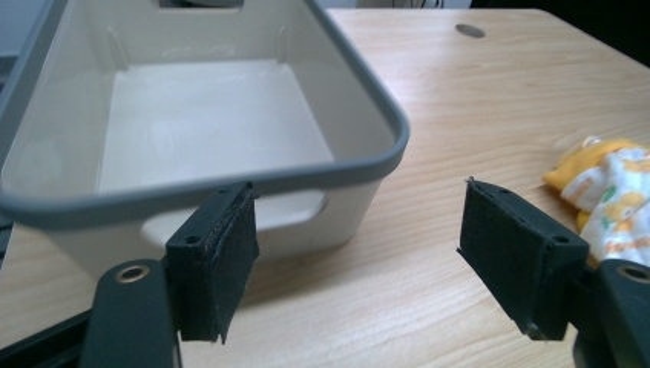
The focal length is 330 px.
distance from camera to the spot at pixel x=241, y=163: 10.6 inches
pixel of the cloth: x=609, y=195
